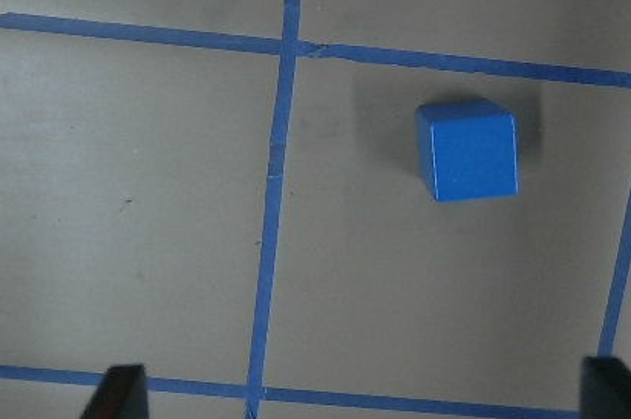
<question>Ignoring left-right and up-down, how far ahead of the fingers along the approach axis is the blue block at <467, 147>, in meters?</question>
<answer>roughly 0.250 m</answer>
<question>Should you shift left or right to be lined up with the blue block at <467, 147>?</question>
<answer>right</answer>
